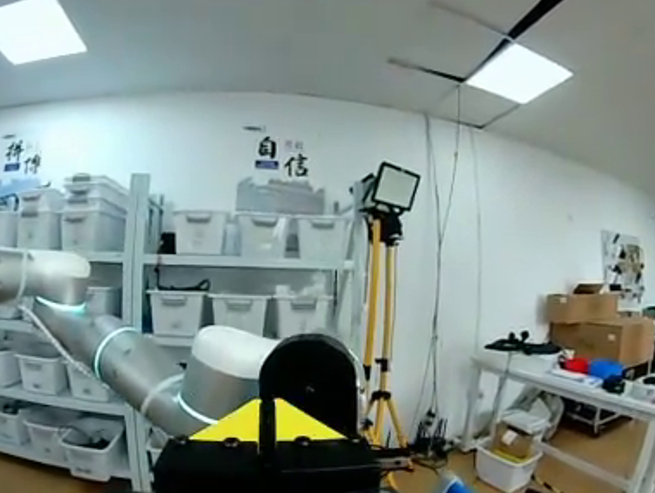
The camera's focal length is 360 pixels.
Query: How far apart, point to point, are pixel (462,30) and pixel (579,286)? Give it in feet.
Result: A string stretched from pixel (462,30) to pixel (579,286) would measure 8.9 ft.
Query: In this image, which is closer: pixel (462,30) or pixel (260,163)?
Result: In the comparison between pixel (462,30) and pixel (260,163), the closer to the camera is pixel (462,30).
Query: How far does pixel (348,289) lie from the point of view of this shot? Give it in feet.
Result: Pixel (348,289) is at a depth of 7.3 ft.
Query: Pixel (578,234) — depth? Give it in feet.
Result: From where the picture was taken, pixel (578,234) is about 10.7 ft away.
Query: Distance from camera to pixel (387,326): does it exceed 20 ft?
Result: No.
